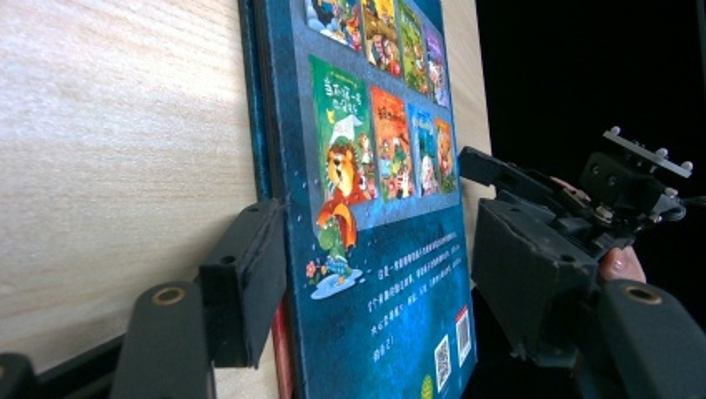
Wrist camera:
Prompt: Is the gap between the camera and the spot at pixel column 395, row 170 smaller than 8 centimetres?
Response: no

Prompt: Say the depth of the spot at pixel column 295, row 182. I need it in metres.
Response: That's 0.113 metres.

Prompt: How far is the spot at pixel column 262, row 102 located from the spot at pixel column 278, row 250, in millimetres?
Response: approx 43 millimetres

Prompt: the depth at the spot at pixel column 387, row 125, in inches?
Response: It's roughly 7.6 inches from the lens.

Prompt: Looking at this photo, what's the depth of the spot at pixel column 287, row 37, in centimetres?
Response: Roughly 11.1 centimetres from the viewpoint.

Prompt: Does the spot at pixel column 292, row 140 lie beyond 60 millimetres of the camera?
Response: yes

